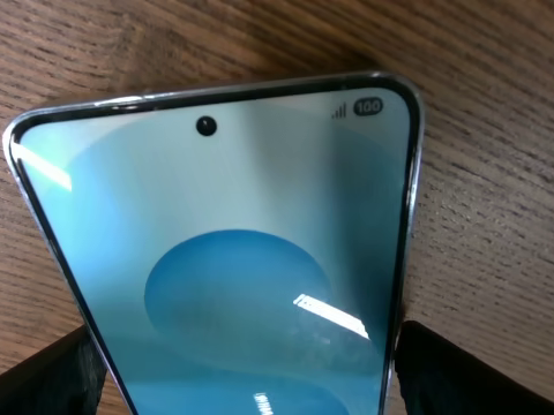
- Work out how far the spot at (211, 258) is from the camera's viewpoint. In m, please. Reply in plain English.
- From the lens, the spot at (211, 258) is about 0.075 m away.
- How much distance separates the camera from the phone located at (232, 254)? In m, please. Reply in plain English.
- The camera is separated from the phone located at (232, 254) by 0.075 m.
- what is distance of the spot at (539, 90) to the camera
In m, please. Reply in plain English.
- In this image, the depth of the spot at (539, 90) is roughly 0.072 m.
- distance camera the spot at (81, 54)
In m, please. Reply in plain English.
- In this image, the depth of the spot at (81, 54) is roughly 0.062 m.
